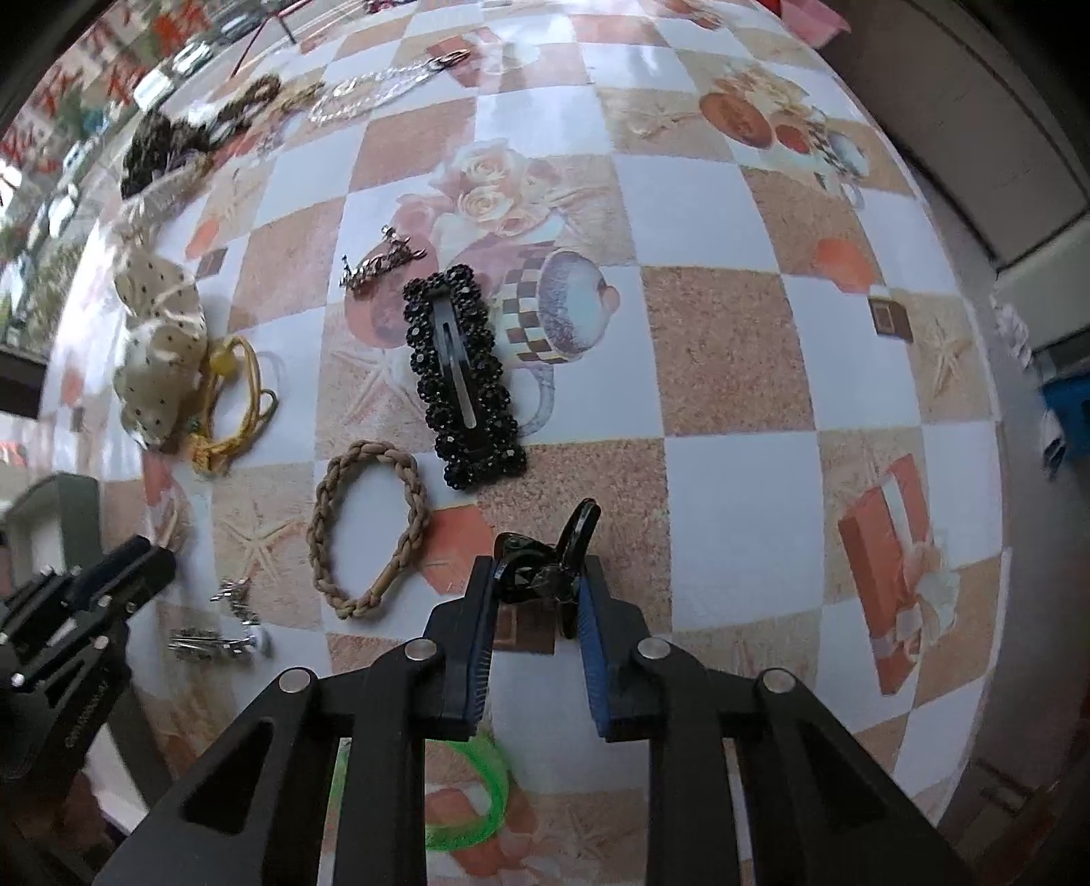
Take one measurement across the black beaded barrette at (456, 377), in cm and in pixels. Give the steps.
Real span: about 2.9 cm
Opposite edges: (417, 388), (501, 366)
Span in pixels = sqrt((501 - 417)^2 + (388 - 366)^2) = 87 px
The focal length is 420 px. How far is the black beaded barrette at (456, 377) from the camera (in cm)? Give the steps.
Distance from the camera = focal length * real span / span in pixels = 420 * 2.9 / 87 = 14.0 cm
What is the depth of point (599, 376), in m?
0.139
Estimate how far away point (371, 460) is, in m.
0.143
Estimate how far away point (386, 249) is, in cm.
15.3
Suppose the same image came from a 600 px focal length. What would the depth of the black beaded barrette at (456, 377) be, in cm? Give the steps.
Distance from the camera = focal length * real span / span in pixels = 600 * 2.9 / 87 = 20.0 cm
